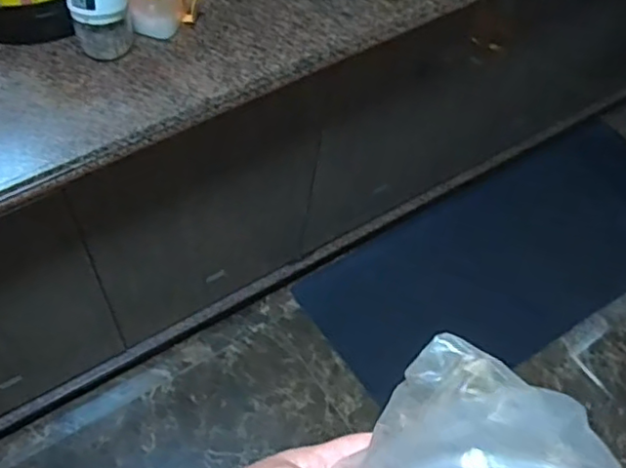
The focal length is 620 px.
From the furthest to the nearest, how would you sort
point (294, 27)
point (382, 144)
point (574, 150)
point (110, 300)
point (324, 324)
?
point (574, 150) → point (324, 324) → point (382, 144) → point (110, 300) → point (294, 27)

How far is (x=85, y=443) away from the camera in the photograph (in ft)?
4.443

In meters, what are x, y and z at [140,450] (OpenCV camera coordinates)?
(-0.393, 0.494, 1.353)

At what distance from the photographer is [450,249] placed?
1793 mm

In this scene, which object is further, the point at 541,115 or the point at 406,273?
the point at 541,115

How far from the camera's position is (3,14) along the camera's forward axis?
0.988 meters

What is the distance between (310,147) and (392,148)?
34.5 centimetres

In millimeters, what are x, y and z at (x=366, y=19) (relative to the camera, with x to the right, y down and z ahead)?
(82, -349, 1064)

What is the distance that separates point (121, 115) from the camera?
2.955 feet

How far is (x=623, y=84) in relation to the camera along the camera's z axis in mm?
2150

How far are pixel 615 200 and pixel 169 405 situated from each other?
143.0cm

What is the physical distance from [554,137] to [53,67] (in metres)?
1.626

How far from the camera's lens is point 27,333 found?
46.24 inches

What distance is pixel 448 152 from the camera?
1.802 metres

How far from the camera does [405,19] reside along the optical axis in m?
1.076

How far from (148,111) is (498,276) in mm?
1174

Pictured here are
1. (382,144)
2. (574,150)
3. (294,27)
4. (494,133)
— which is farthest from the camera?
(574,150)

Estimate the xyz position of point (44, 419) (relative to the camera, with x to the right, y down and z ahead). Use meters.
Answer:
(-0.639, 0.443, 1.396)

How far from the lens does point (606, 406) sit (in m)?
1.598

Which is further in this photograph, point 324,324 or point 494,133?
point 494,133

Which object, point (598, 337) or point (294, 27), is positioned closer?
point (294, 27)

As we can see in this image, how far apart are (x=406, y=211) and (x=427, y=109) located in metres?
0.331

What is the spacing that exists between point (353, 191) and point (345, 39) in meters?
0.569
